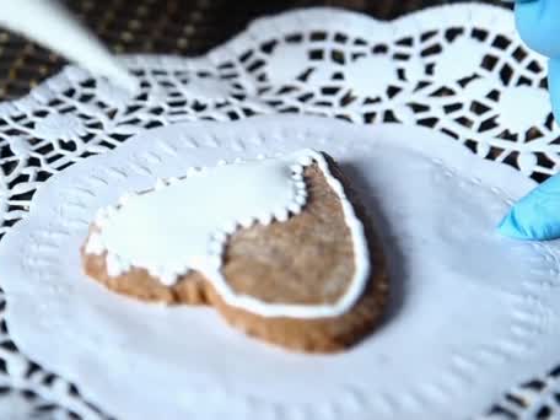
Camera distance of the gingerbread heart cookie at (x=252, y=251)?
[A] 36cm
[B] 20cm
[A]
